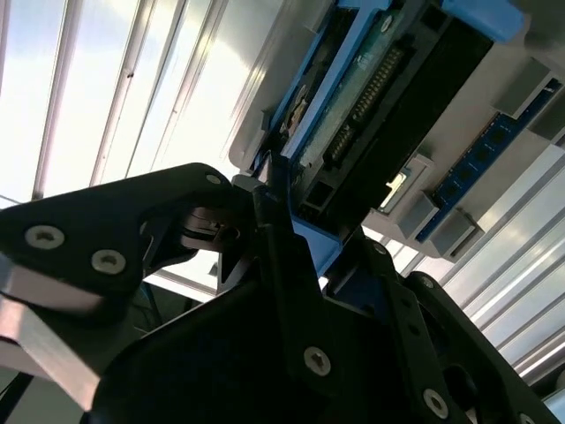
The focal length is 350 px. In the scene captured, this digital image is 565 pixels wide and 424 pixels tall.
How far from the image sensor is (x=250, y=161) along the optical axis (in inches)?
9.88

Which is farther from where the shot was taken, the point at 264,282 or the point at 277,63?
the point at 277,63

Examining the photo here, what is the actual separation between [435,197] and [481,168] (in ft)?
0.130

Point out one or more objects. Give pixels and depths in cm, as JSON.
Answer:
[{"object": "disk", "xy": [371, 98], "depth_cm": 10.6}]

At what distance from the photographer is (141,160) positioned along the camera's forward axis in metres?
0.270

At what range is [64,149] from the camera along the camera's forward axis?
26.5cm

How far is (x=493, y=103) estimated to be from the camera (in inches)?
9.44

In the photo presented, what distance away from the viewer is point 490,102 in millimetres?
239

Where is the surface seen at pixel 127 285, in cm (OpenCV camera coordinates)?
(-3.0, 1.5, 6.7)

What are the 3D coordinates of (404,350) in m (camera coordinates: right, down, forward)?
(0.028, 0.032, 0.079)

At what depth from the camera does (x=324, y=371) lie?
0.213 ft

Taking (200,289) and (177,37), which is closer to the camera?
(177,37)

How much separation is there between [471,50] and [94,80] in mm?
237

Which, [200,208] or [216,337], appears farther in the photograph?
[200,208]

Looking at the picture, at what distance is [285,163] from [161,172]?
5.9 cm

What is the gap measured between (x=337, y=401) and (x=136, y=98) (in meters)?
0.241

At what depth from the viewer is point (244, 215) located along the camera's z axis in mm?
119

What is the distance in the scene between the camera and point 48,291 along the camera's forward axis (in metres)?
0.063
